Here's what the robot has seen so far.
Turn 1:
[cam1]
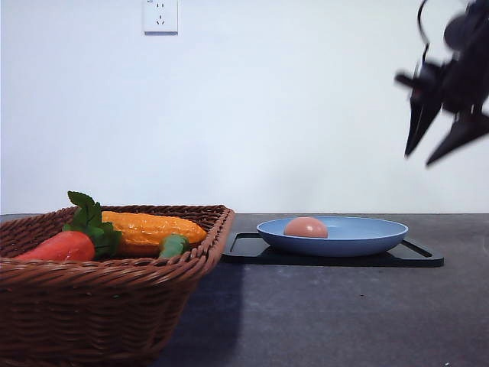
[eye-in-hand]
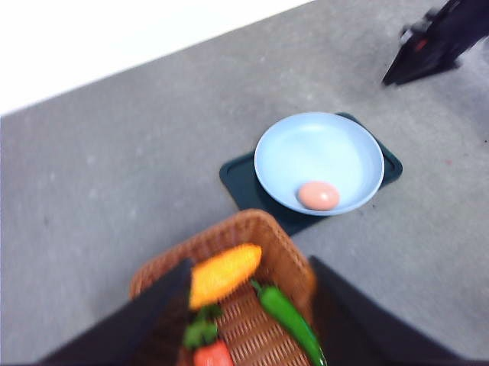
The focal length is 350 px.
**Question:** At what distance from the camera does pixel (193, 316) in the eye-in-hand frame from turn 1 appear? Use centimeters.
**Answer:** 40.9 centimeters

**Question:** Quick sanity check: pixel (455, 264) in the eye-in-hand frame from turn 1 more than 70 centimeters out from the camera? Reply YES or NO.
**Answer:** NO

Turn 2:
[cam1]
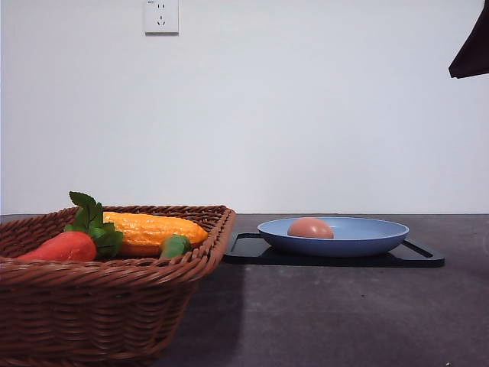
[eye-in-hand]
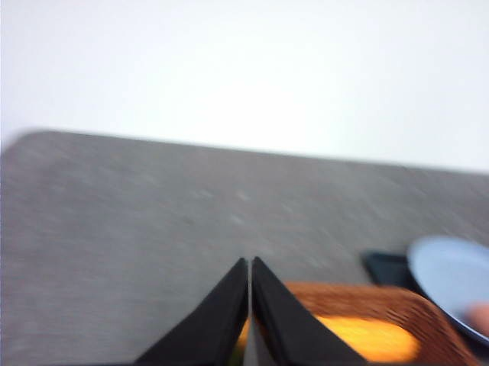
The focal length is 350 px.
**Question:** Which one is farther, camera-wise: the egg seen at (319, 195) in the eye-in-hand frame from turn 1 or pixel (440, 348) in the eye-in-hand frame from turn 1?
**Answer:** The egg seen at (319, 195) in the eye-in-hand frame from turn 1

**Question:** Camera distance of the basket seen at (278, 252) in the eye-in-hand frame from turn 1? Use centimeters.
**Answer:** 45.0 centimeters

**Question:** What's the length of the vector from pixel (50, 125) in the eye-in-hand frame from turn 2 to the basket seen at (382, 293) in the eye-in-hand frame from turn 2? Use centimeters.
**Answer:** 71.7 centimeters

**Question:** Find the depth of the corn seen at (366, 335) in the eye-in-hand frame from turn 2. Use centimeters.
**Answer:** 34.8 centimeters

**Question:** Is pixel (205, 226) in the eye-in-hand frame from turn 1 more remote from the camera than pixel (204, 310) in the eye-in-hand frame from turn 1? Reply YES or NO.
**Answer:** YES

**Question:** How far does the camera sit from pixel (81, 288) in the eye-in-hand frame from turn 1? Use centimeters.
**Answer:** 47.9 centimeters

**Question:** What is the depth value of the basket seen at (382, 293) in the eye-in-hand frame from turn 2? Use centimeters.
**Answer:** 39.6 centimeters

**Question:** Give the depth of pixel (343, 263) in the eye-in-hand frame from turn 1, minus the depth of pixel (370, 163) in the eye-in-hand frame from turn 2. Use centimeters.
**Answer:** -37.1 centimeters

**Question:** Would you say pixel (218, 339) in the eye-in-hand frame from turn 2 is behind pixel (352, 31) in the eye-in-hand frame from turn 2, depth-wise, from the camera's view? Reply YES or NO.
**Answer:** NO

